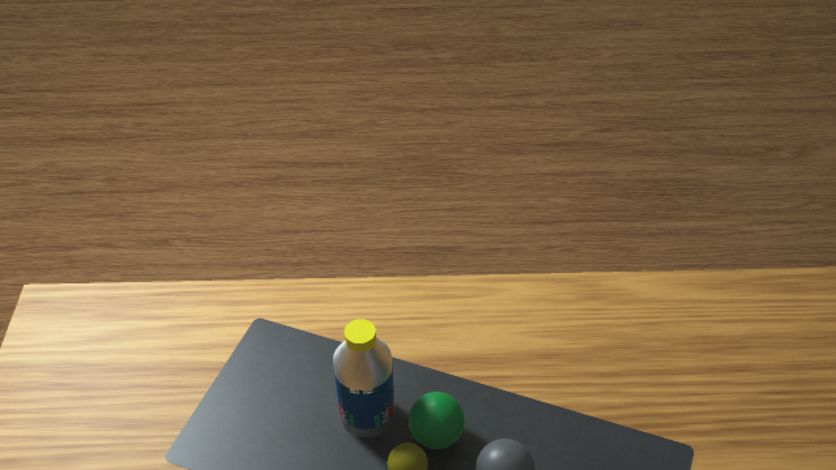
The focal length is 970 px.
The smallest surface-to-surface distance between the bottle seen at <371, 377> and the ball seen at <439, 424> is 20 mm.
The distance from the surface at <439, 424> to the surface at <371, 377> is 83 mm.
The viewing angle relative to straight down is 45 deg.
